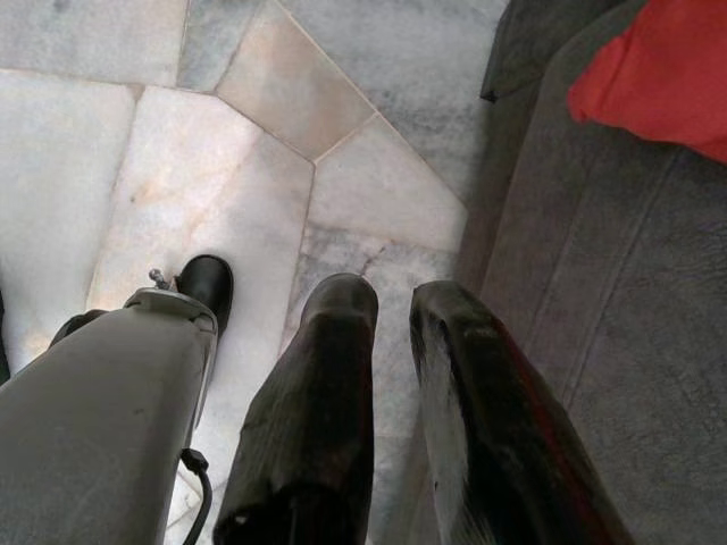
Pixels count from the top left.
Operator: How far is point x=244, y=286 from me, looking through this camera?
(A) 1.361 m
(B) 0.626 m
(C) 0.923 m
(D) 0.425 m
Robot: (B) 0.626 m
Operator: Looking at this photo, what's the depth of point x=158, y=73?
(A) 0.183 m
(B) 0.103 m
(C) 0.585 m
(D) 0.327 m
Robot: (C) 0.585 m
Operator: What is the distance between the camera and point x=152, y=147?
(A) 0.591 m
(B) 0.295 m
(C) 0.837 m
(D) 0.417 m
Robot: (A) 0.591 m
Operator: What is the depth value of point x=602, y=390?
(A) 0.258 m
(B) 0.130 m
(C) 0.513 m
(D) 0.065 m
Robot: (A) 0.258 m
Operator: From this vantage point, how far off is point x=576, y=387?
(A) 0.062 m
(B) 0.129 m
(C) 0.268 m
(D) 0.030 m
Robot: (C) 0.268 m
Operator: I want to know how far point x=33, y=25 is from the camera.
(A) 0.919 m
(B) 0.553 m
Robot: (B) 0.553 m
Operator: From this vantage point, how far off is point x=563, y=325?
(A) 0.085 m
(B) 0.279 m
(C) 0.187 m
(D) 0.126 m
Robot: (B) 0.279 m
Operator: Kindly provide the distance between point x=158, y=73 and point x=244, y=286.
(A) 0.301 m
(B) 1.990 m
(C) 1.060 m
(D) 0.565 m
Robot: (A) 0.301 m
